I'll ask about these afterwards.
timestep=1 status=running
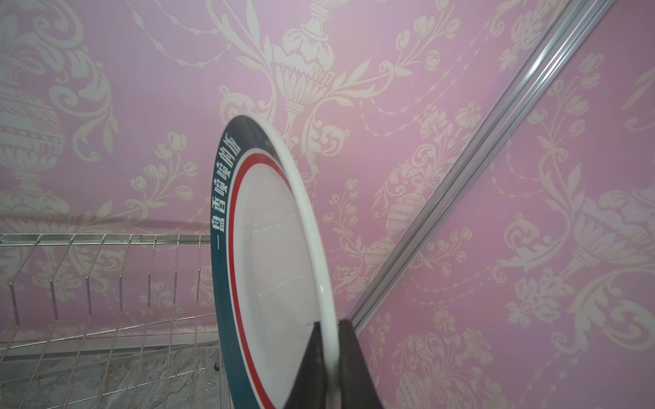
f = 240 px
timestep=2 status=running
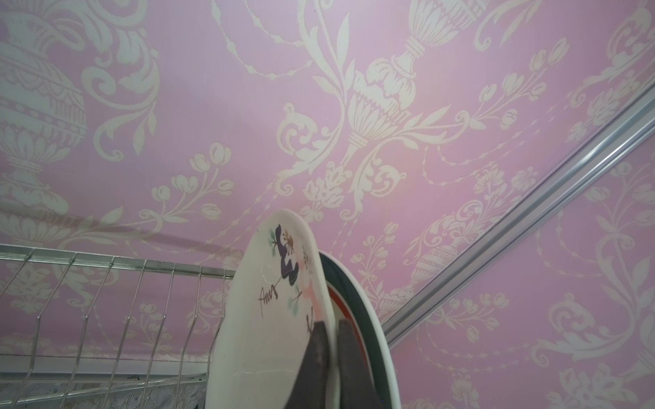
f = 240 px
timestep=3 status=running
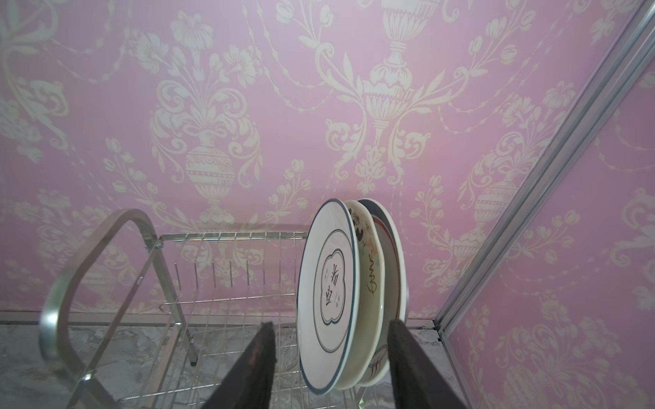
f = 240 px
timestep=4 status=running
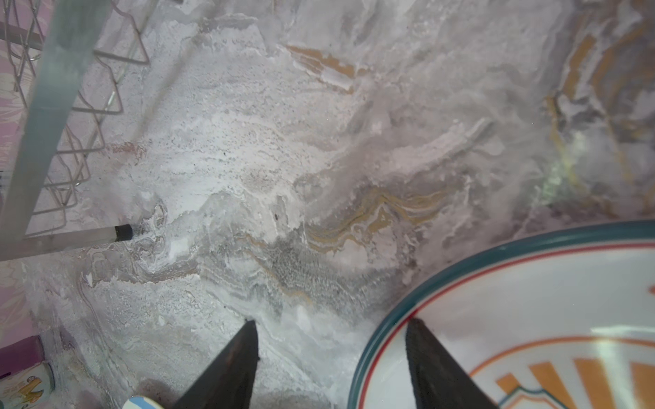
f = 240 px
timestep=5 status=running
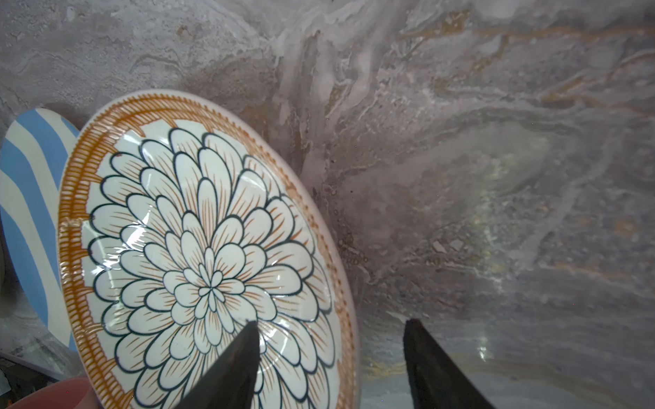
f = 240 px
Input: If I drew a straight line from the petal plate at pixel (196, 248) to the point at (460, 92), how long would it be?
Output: 16.4cm
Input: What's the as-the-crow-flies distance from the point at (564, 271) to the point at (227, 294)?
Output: 16.5cm
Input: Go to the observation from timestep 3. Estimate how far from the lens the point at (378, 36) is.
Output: 31.8cm
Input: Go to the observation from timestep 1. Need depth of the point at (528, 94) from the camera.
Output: 35.1cm
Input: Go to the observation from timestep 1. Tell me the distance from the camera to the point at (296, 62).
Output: 28.4cm
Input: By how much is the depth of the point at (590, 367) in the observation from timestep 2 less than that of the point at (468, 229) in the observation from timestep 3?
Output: 22.0cm
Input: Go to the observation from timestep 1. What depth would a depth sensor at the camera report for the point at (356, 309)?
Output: 64.8cm
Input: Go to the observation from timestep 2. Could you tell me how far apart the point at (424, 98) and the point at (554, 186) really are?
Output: 27.5cm
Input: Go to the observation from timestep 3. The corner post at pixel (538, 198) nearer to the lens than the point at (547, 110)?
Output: No
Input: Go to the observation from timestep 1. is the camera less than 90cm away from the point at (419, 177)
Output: Yes
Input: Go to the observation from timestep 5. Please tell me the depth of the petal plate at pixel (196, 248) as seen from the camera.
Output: 15.2cm
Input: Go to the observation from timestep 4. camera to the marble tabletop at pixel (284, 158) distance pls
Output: 14.4cm
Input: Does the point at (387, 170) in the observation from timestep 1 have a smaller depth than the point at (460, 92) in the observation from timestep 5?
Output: No
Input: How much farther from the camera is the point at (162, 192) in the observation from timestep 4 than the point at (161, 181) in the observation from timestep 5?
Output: 6.6cm
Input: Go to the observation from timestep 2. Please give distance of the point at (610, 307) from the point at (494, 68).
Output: 32.5cm
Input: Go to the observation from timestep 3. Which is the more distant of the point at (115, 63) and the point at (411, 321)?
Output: The point at (411, 321)
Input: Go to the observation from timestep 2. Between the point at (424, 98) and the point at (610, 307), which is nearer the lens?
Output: The point at (424, 98)
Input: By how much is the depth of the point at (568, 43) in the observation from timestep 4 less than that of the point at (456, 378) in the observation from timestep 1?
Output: 33.4cm
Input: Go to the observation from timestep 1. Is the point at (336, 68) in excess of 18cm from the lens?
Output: Yes
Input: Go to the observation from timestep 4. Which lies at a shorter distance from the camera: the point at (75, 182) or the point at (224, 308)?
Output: The point at (224, 308)
